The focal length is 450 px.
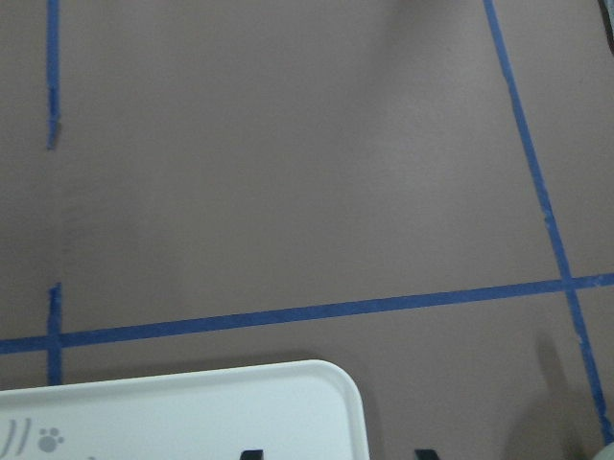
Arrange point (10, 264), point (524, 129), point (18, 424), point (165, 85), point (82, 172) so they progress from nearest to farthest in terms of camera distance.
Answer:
point (18, 424)
point (10, 264)
point (82, 172)
point (165, 85)
point (524, 129)

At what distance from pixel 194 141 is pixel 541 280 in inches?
12.00

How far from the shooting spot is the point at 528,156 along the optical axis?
0.39 metres

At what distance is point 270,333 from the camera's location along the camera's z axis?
1.084ft

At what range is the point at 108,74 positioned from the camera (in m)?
0.37

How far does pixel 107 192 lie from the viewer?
343 millimetres

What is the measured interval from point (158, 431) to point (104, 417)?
0.125ft

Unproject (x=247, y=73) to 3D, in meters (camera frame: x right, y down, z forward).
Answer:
(-0.051, -0.136, 0.382)

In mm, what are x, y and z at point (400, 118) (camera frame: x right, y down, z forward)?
(81, -99, 388)

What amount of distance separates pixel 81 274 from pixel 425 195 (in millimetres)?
275

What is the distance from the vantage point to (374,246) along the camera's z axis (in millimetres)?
356

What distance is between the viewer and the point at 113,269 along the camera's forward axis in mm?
329

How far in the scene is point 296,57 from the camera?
391 mm

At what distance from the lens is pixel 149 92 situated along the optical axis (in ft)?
1.20

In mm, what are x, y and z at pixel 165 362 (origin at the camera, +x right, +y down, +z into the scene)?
(-101, 93, 317)

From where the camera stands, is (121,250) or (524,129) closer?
(121,250)

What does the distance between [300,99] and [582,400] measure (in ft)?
1.08

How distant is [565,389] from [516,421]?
4.8cm

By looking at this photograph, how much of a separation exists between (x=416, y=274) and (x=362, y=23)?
23.4 cm

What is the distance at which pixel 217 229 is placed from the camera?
34.5cm

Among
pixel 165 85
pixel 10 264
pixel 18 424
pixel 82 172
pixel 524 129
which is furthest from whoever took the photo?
pixel 524 129

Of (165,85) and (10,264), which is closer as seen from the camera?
(10,264)

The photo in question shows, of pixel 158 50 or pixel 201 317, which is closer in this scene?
pixel 201 317
